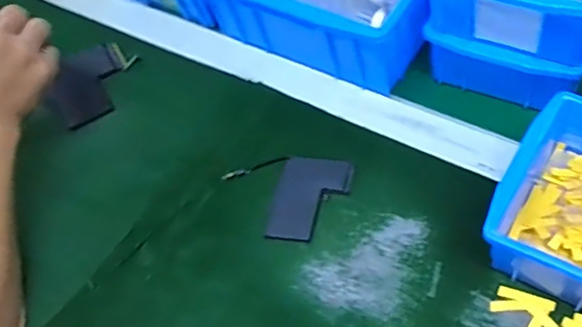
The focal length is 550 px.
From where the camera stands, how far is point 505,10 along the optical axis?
386mm

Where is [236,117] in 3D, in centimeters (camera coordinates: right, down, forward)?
(-4.6, -4.0, 51.9)

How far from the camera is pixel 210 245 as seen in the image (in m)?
0.449

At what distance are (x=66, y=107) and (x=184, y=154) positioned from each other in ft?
0.435

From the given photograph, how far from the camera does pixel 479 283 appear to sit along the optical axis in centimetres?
37.9

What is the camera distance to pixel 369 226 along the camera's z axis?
42.9 cm

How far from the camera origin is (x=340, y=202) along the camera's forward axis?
446 millimetres

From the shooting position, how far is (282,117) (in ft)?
1.665

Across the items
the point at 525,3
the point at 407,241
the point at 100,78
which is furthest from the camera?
the point at 100,78

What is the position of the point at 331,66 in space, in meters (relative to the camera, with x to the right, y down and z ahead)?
(0.040, -0.088, 0.513)

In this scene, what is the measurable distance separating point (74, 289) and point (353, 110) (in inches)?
10.73

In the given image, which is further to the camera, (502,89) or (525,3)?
(502,89)

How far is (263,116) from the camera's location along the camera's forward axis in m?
0.513

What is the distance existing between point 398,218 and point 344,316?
0.295ft

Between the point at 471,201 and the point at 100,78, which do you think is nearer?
the point at 471,201

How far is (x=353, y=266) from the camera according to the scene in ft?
1.357

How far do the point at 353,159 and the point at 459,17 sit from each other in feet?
0.463

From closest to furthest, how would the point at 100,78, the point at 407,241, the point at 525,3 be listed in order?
the point at 525,3 → the point at 407,241 → the point at 100,78

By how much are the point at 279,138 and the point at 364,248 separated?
13.3 cm

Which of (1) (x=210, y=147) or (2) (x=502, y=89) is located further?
(1) (x=210, y=147)

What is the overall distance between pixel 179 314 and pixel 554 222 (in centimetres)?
28.4

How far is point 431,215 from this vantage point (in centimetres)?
41.9

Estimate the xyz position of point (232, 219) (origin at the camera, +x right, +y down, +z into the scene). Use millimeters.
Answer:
(-45, 46, 459)
